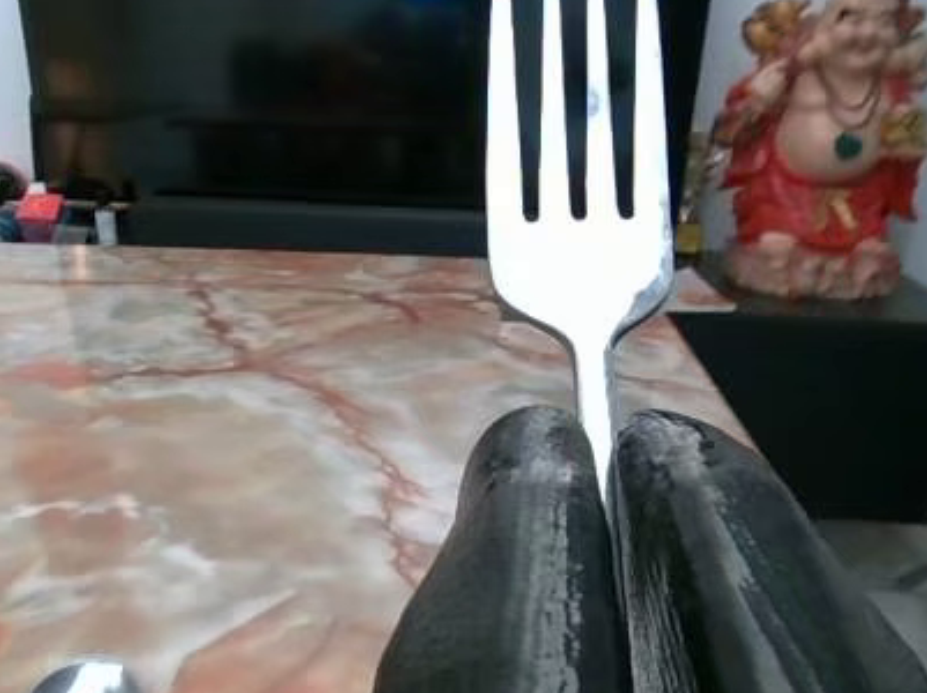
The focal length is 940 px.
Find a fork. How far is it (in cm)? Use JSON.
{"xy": [590, 276], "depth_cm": 11.4}
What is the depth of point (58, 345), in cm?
59.5
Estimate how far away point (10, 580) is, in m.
0.351
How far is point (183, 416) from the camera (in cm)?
49.7
